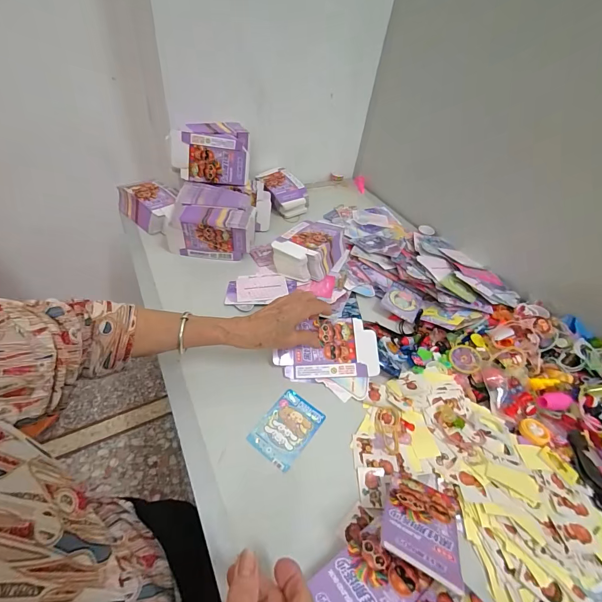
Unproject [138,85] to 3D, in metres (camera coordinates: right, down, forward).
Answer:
(-0.388, -0.516, 0.758)

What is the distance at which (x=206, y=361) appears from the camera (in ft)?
1.52

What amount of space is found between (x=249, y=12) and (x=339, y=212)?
425 millimetres

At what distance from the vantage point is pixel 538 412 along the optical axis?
45.7 centimetres

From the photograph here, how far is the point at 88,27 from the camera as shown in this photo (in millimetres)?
650

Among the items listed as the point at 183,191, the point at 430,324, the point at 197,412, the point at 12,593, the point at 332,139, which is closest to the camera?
the point at 12,593

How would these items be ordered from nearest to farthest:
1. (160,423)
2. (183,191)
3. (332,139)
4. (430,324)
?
1. (430,324)
2. (183,191)
3. (332,139)
4. (160,423)

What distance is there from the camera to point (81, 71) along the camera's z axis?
0.73 metres

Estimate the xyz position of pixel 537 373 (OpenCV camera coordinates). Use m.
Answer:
(0.349, 0.106, 0.491)

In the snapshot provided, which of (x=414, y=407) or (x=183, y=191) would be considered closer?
(x=414, y=407)

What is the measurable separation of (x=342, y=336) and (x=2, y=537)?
382 mm

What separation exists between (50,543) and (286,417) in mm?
256

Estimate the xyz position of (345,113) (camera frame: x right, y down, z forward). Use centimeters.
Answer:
(9.5, -40.6, 69.0)

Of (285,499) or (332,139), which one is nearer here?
(285,499)

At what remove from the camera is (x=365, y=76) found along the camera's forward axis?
0.61m

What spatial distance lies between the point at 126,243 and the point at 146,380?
47.1 cm

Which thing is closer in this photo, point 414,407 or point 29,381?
point 29,381

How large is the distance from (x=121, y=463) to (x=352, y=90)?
1105 millimetres

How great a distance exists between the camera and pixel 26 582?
190 mm

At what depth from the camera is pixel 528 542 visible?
0.34 m

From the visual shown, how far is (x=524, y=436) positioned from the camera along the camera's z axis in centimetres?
42.6

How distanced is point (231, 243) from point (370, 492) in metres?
0.44

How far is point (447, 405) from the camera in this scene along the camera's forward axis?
447mm
